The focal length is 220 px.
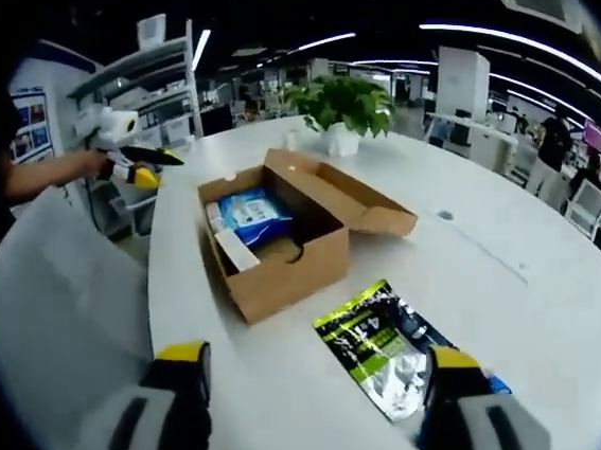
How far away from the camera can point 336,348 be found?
22.1 centimetres

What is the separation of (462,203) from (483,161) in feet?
8.944

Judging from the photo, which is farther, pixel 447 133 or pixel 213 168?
pixel 447 133

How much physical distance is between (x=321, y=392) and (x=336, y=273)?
15.6 cm

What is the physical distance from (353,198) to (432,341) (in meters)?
0.315

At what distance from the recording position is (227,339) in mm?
243

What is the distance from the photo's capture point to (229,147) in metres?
1.033

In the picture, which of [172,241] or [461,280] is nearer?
[461,280]

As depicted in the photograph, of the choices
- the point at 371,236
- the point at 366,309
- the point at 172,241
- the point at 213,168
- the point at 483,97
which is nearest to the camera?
the point at 366,309

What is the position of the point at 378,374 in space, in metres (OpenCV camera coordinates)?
(0.080, 0.156, 0.186)

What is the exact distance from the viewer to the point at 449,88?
3.656m

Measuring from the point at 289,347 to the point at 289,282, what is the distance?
78mm

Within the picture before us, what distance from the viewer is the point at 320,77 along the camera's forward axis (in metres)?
0.587

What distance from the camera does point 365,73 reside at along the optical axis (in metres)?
5.264

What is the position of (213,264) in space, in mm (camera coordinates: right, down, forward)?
(-149, 65, 359)

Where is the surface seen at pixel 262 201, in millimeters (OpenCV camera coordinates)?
(-76, -47, 443)

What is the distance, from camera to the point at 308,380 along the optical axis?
194mm

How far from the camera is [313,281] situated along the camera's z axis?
0.903 feet

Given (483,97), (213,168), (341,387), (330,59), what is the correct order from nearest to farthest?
1. (341,387)
2. (213,168)
3. (483,97)
4. (330,59)

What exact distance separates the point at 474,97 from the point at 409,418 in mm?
5773

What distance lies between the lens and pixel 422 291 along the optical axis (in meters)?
0.271

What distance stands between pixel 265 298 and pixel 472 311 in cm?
28.2

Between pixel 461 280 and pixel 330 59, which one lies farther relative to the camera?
pixel 330 59
